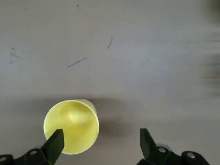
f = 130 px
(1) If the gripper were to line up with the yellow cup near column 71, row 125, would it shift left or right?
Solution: left
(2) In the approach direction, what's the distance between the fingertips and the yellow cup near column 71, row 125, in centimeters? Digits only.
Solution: 9.0
